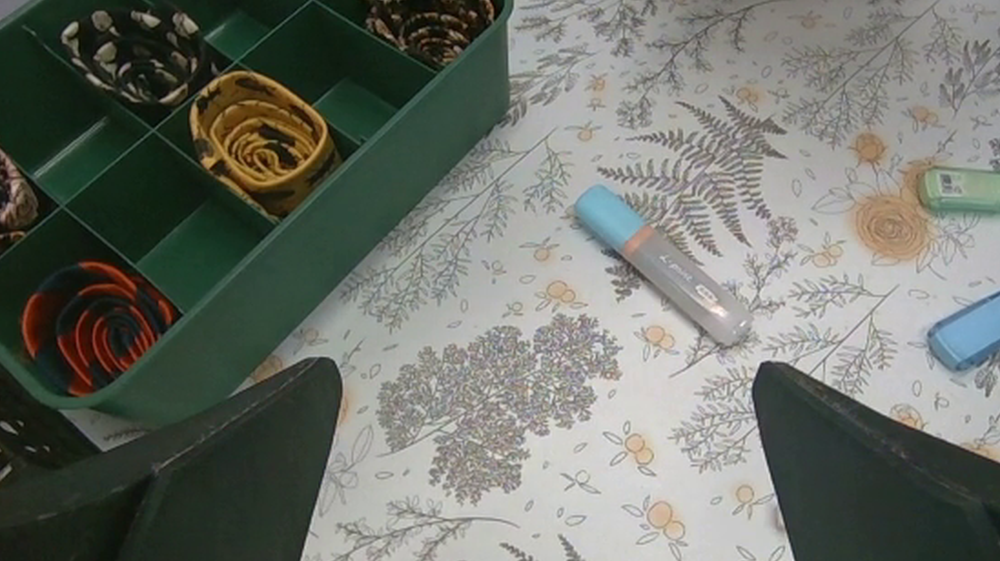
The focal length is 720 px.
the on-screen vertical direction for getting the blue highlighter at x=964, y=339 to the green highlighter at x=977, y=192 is up
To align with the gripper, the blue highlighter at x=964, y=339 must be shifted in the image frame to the left.
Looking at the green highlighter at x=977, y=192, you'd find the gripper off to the left in this shot.
